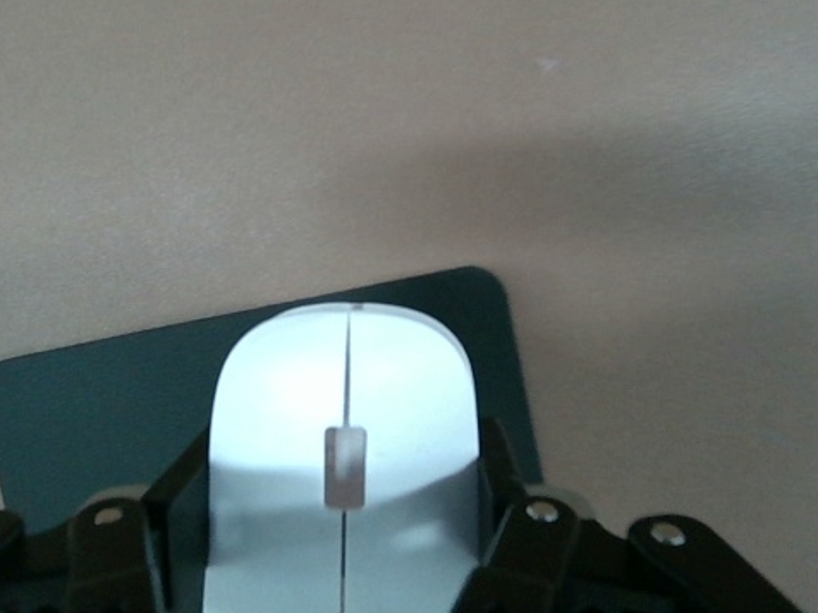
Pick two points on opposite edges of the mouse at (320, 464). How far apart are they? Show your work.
Real span ~ 5.3 cm
Edges: (208, 464), (476, 464)
Apparent span = 476 - 208 = 268 px
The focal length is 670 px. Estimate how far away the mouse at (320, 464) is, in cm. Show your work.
Depth = focal length * real span / apparent span = 670 * 5.3 / 268 = 13.2 cm
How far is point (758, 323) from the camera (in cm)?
19.2
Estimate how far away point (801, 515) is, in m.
0.19
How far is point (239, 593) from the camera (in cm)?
13.1
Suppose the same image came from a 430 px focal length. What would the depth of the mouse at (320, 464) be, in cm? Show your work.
Depth = focal length * real span / apparent span = 430 * 5.3 / 268 = 8.5 cm
